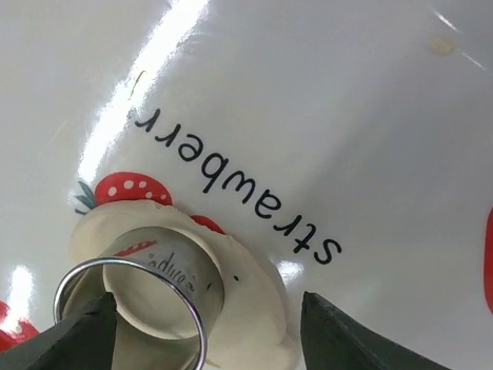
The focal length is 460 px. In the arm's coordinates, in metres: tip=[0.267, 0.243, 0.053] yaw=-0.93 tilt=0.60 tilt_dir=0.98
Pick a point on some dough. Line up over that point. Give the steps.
Dough: at (253, 351)
Where the gripper would land: (231, 262)
Offset right in the picture: about 0.010 m
Offset up in the picture: about -0.041 m
Picture right, in the arm's axes = (cos(yaw), sin(yaw)) = (cos(-0.93), sin(-0.93)) = (0.598, -0.802)
Picture up, in the arm's axes = (-sin(yaw), cos(yaw)) = (0.802, 0.598)
Move = offset right * picture right + offset up * picture up = 0.010 * (0.598, -0.802) + (-0.041) * (0.802, 0.598) = (-0.027, -0.033) m
New position = tip + move = (0.267, 0.243) + (-0.027, -0.033) = (0.240, 0.210) m
Length of the move = sqrt((-0.027)^2 + (-0.033)^2) = 0.043 m
Lined up to begin with (within 0.02 m)? 0.043 >= 0.02, so no
